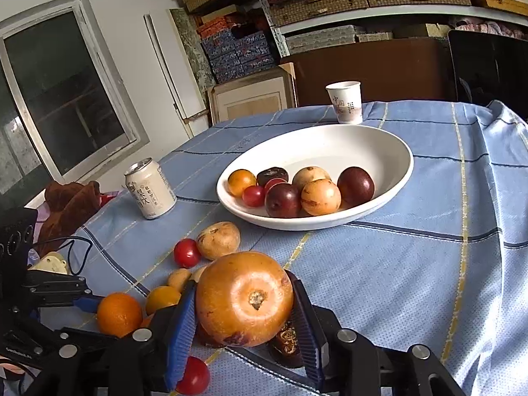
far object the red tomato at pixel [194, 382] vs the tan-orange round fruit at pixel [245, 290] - The red tomato.
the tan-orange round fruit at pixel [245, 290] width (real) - 4.2cm.
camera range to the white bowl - 38.2cm.
